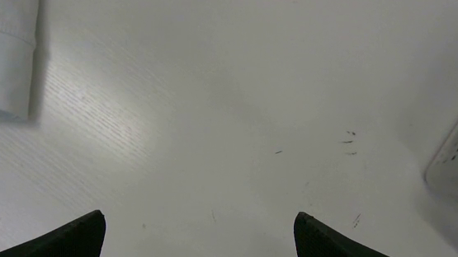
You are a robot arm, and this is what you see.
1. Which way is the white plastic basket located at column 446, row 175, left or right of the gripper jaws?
right
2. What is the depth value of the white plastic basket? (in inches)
12.7 inches
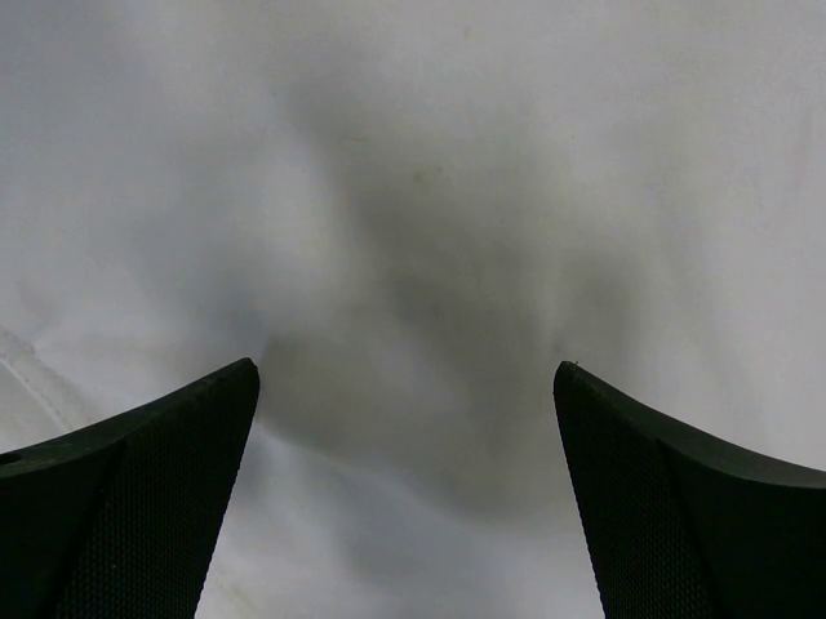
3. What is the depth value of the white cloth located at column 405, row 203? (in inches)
5.6 inches
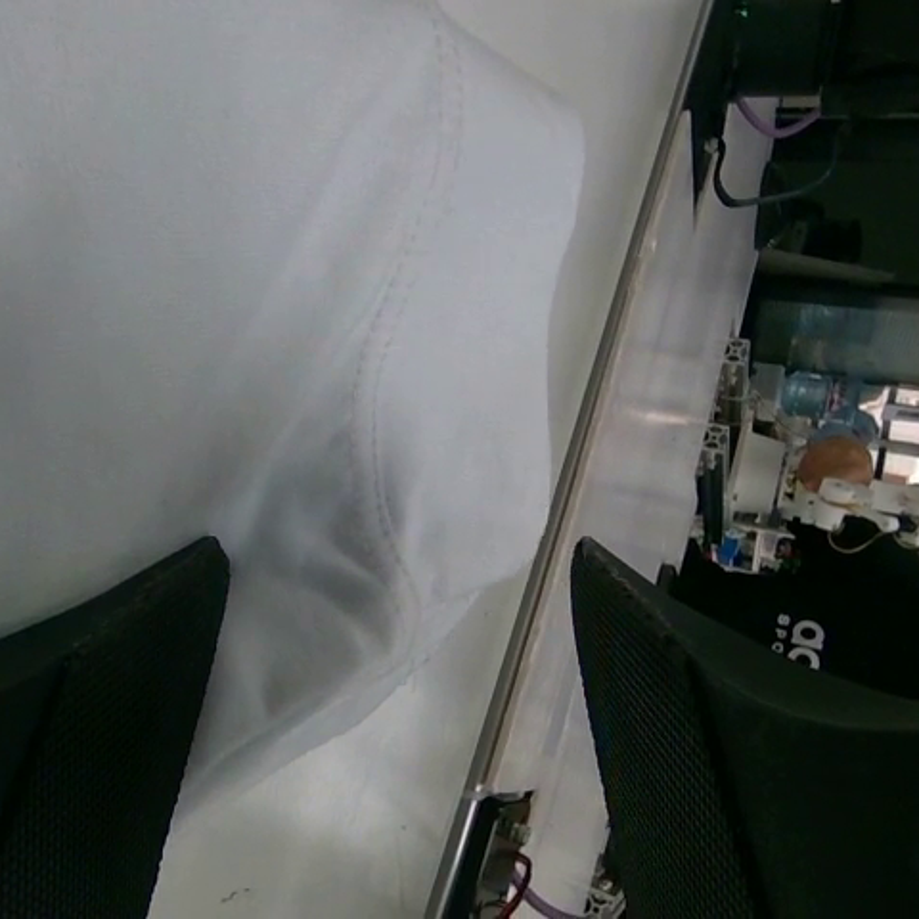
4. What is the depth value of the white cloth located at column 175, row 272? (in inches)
5.1 inches
